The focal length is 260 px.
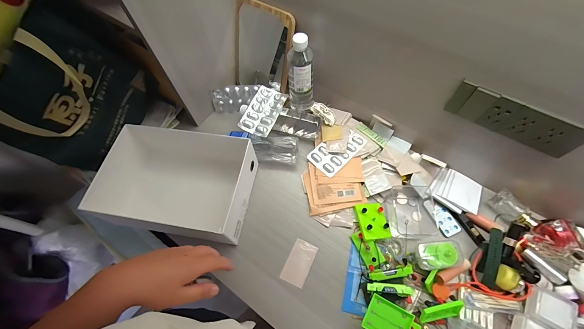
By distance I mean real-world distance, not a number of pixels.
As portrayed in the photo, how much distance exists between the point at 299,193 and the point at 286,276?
179 millimetres

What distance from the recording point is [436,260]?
0.491 meters

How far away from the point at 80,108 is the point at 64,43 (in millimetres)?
131

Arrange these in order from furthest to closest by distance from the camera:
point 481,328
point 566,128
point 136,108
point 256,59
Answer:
point 256,59
point 136,108
point 481,328
point 566,128

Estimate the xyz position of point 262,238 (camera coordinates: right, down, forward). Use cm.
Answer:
(-6.4, 16.2, 57.0)

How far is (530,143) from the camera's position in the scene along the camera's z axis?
0.450 m

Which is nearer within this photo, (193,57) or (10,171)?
(193,57)

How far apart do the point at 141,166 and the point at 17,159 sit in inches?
13.70

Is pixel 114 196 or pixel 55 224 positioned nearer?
pixel 114 196

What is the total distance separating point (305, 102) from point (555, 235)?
0.593 m

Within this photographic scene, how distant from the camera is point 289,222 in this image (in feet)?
1.912

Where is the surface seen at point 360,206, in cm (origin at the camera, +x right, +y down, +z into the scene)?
(14.6, 9.0, 55.9)

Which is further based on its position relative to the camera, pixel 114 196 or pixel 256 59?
pixel 256 59

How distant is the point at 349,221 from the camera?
22.56 inches

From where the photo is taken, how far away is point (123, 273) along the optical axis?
309 millimetres

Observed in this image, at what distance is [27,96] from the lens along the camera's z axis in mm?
482

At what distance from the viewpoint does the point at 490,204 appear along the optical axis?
1.901 ft

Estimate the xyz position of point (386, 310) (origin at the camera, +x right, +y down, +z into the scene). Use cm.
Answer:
(16.7, 26.0, 46.4)

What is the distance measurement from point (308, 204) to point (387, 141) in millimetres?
247

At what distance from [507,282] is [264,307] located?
17.73 inches

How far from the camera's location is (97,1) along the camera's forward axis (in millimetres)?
582

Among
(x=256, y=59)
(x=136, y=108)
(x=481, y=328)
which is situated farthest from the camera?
(x=256, y=59)

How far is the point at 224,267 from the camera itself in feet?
1.298
